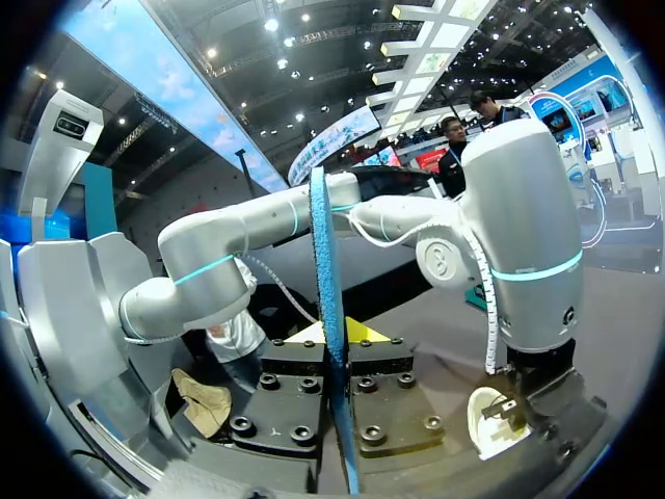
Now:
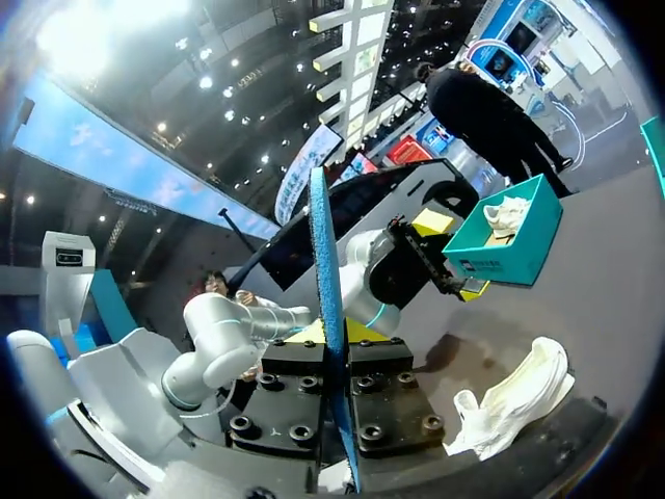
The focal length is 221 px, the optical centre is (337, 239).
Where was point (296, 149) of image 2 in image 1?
[333, 119]
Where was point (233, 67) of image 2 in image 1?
[302, 21]
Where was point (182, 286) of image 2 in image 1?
[175, 209]
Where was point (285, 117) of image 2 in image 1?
[334, 86]
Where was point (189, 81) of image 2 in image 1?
[255, 19]
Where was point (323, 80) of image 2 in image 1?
[384, 65]
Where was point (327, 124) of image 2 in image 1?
[372, 107]
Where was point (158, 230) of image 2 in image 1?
[172, 149]
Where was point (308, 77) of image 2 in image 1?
[371, 57]
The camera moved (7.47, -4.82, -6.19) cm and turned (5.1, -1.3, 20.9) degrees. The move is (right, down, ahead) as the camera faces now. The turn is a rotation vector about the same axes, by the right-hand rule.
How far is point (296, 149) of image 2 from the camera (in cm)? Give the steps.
Match in image 1: (333, 119)
Lens distortion: too large to triangulate
Depth by eye ≈ 654.2 cm
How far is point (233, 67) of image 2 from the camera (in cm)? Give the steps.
Match in image 1: (302, 21)
Lens distortion: too large to triangulate
Depth by eye ≈ 354.3 cm
